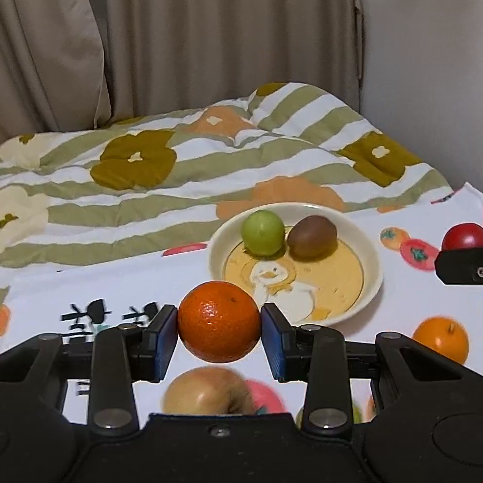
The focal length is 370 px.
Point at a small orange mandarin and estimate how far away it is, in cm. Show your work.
Position in the image: (219, 320)
Opposite edges: (218, 280), (218, 363)
Size in pixels = 363 − 280 = 83 px
Actual size ≈ 3.4 cm
Depth = focal length × actual size ÷ size in pixels = 370 × 3.4 ÷ 83 = 15.2 cm
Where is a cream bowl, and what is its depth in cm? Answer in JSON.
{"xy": [365, 255], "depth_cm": 40.4}
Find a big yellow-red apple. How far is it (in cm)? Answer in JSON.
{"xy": [208, 393], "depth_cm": 24.3}
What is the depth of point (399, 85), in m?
1.155
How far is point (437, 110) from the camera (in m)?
0.999
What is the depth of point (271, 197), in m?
0.843
